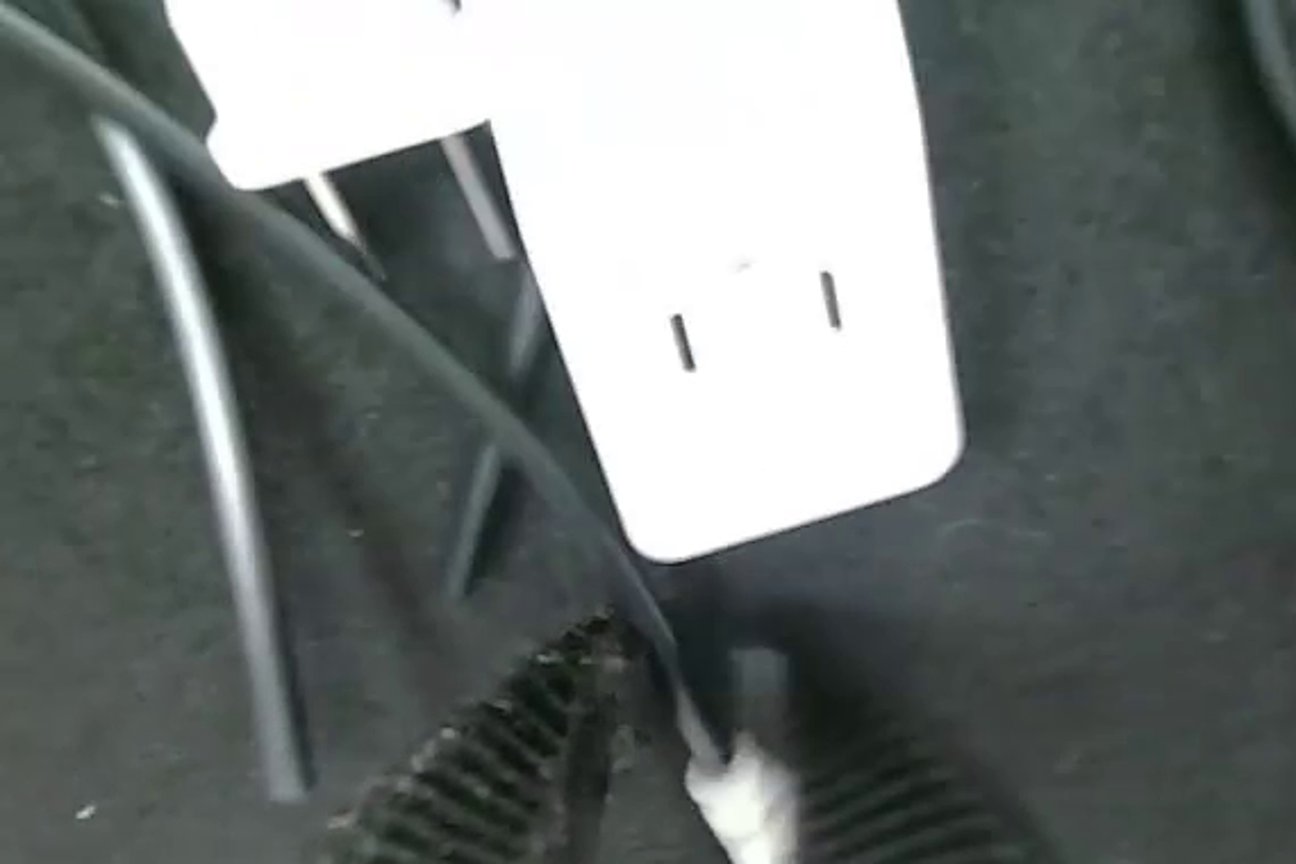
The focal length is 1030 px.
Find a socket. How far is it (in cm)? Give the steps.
Location: (728, 305)
Opposite edges: (536, 273), (929, 176)
Size in the image = √((929 − 536)² + (273 − 176)²) = 405 px
Physical size ≈ 3.2 cm
Distance from the camera = focal length × physical size / size in the image = 1030 × 3.2 / 405 = 8.1 cm
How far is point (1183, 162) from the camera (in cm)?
9.6
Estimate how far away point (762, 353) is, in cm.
8.5
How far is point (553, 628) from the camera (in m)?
0.121
